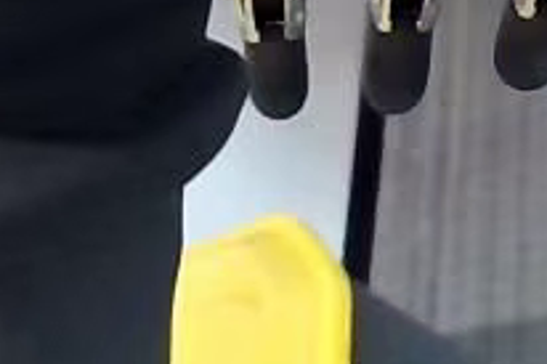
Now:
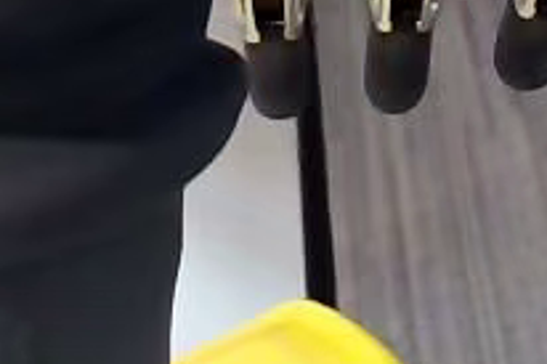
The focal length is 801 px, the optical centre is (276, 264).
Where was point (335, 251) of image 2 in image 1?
[385, 149]
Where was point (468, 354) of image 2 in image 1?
[482, 263]
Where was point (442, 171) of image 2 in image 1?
[492, 83]
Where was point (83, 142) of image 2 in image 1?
on the gripper
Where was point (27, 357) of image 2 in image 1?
on the gripper
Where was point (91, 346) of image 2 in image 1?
on the gripper
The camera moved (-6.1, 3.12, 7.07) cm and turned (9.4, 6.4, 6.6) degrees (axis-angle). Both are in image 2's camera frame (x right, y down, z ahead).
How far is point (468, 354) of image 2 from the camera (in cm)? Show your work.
In image 1: (482, 263)
Lens distortion: small
With the camera's turn undone = (482, 263) rotated by (-9.4, -6.4, -6.6) degrees = (397, 375)
Shift in x = 397 − 468 = -71 px
Pixels from centre = 397 − 276 = 121 px
Depth = (focal length × move right − pixels from centre × move ahead) ÷ shift = (801 × (-6.1) − 121 × 7.07) ÷ (-71) = (-4886.1 − 855.47) ÷ (-71) = -5741.57 ÷ (-71) = 80.9 cm
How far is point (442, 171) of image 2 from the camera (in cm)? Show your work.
In image 1: (492, 83)
Lens distortion: small
With the camera's turn undone = (492, 83) rotated by (-9.4, -6.4, -6.6) degrees = (381, 202)
Shift in x = 381 − 442 = -61 px
Pixels from centre = 381 − 276 = 105 px
Depth = (focal length × move right − pixels from centre × move ahead) ÷ shift = (801 × (-6.1) − 105 × 7.07) ÷ (-61) = (-4886.1 − 742.35) ÷ (-61) = -5628.45 ÷ (-61) = 92.3 cm
